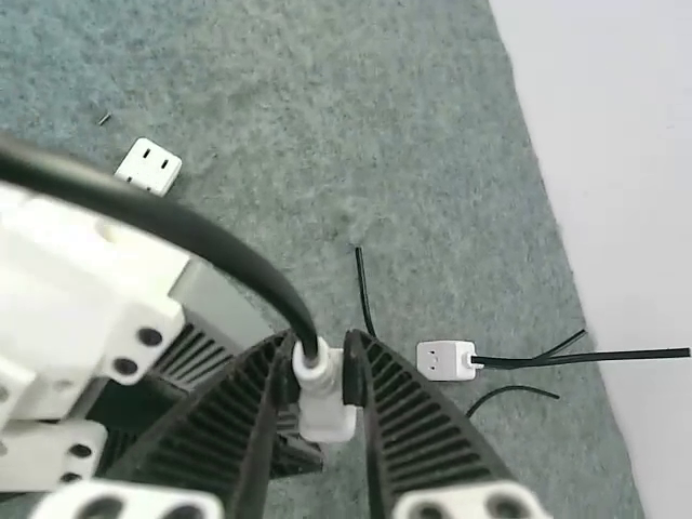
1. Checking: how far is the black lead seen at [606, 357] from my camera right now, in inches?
Around 12.1 in.
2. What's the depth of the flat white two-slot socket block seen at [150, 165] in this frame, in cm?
Around 30.3 cm.
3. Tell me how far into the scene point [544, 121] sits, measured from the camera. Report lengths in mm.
Around 506 mm.
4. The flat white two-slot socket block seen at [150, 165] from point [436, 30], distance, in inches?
Around 12.5 in.
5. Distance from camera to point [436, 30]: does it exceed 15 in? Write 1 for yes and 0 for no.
1
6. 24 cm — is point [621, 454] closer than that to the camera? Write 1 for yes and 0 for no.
0
